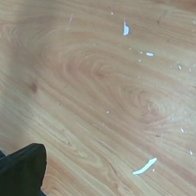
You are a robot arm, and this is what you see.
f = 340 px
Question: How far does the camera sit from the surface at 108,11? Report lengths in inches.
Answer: 14.5 in

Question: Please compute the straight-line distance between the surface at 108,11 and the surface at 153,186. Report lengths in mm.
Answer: 186 mm

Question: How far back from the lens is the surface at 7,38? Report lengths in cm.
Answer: 52.6 cm

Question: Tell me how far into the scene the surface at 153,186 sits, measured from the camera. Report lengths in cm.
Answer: 31.4 cm

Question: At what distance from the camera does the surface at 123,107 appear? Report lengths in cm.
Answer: 34.6 cm

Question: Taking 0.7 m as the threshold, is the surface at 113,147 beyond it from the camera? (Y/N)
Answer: N

